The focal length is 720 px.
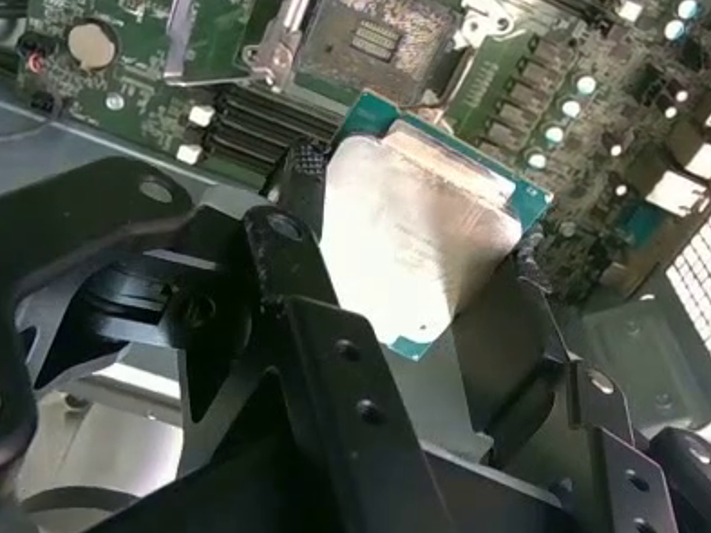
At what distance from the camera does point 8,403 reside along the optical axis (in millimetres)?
62

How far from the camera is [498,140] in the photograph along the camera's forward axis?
1.094 ft

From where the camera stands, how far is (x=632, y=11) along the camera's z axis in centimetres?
28.4

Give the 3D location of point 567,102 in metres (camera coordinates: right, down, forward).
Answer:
(0.094, -0.073, 0.320)

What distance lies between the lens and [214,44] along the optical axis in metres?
0.32

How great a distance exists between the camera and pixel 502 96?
325 mm

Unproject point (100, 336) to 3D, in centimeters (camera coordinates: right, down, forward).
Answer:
(-3.7, 1.0, 10.3)

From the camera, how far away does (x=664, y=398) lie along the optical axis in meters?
0.28

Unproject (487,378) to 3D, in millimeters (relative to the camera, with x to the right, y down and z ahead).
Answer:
(24, 21, 133)

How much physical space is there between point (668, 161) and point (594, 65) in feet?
0.18

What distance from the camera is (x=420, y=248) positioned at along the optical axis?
0.471ft

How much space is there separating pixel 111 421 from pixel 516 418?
0.34 meters

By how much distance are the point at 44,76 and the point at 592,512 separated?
31.6cm

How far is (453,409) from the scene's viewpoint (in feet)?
0.97

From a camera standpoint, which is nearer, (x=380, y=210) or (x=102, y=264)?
(x=102, y=264)

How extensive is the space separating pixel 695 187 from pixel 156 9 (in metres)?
0.25

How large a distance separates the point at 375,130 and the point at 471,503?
8.8cm

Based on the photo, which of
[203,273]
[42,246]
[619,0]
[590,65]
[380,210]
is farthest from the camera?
[590,65]

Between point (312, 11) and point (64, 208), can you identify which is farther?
point (312, 11)

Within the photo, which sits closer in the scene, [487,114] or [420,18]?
[420,18]

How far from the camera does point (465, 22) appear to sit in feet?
0.99

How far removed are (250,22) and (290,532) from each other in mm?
277

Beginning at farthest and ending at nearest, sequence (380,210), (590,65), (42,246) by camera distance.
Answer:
(590,65), (380,210), (42,246)
